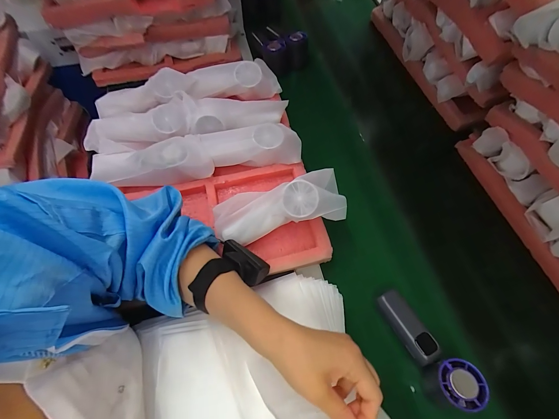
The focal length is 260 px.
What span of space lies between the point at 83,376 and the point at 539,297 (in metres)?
0.759

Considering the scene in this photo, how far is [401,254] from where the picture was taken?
0.652 m

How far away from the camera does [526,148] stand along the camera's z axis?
44.1 cm

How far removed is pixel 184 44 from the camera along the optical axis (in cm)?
59.4

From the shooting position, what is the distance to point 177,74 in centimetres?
48.1

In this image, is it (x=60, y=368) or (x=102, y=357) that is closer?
(x=60, y=368)

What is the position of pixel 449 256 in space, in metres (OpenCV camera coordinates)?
(0.413, 0.114, 0.644)

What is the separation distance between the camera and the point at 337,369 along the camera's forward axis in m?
0.242

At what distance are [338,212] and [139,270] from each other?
26.8cm

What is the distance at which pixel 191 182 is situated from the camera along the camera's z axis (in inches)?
17.49

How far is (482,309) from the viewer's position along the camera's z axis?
0.603 meters

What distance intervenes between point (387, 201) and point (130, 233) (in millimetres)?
544

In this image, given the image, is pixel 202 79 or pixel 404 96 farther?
pixel 404 96

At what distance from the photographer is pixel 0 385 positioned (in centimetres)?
17.8

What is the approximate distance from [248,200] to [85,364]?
258 millimetres

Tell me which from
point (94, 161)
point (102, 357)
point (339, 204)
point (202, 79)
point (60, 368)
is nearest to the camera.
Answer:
point (60, 368)

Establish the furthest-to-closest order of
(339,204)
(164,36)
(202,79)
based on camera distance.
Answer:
(164,36) → (202,79) → (339,204)

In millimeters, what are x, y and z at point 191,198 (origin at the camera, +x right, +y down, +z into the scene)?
(-152, -18, 455)

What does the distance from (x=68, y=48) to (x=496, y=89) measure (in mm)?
965

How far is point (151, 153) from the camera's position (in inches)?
16.73

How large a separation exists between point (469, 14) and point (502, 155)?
10.45 inches

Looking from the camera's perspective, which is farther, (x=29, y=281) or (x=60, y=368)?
(x=60, y=368)

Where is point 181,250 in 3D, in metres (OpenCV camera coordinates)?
(-0.115, 0.048, 0.308)
